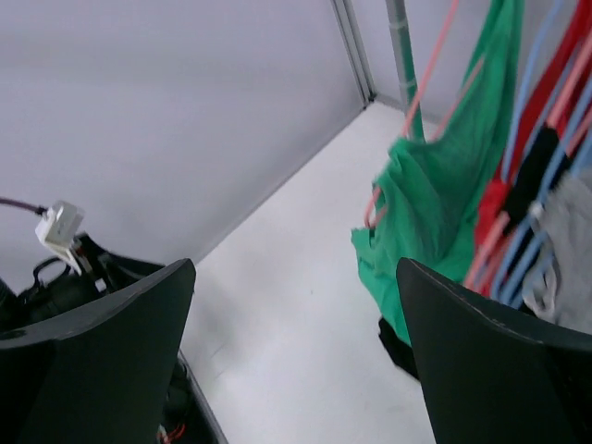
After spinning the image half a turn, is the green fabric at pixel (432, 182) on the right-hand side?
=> no
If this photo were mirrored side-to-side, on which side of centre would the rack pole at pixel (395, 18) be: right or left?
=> left
